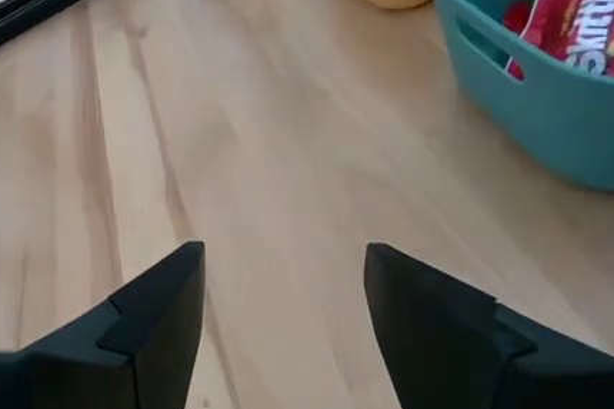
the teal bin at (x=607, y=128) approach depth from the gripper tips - 6.4 centimeters
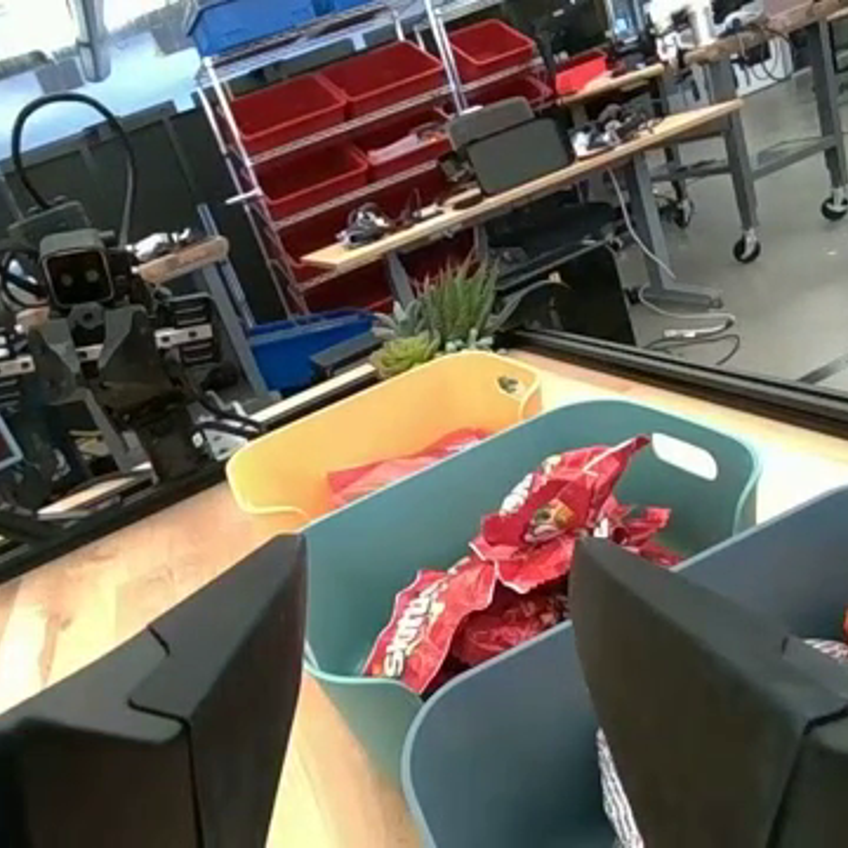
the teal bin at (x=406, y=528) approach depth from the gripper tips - 26.7 centimeters
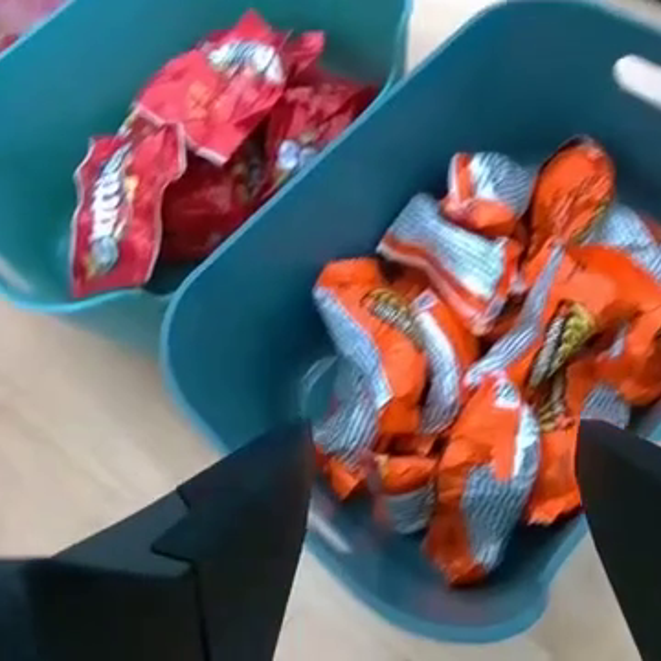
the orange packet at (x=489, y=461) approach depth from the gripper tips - 6.8 centimeters
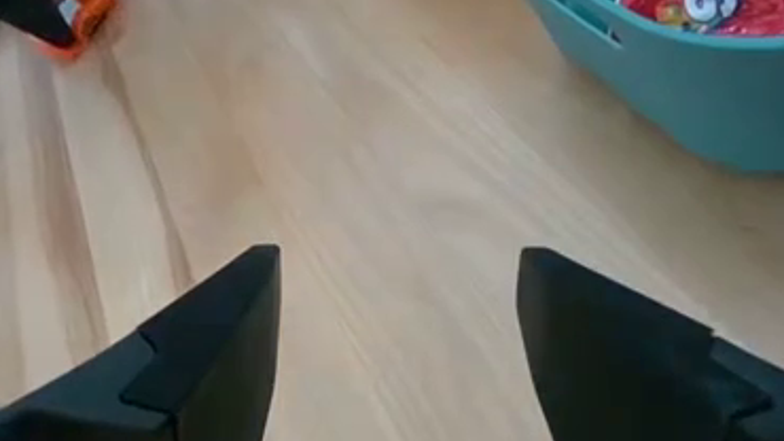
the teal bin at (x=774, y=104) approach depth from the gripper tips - 6.2 centimeters
